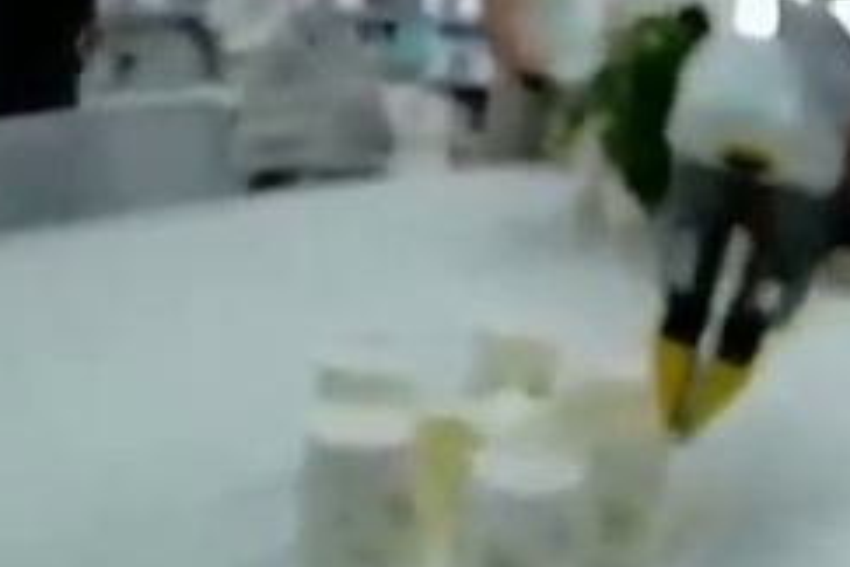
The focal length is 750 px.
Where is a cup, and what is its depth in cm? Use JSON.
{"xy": [355, 491], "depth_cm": 33.6}
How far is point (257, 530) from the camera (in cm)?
39.0
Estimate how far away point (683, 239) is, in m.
0.330
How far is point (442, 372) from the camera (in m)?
0.586
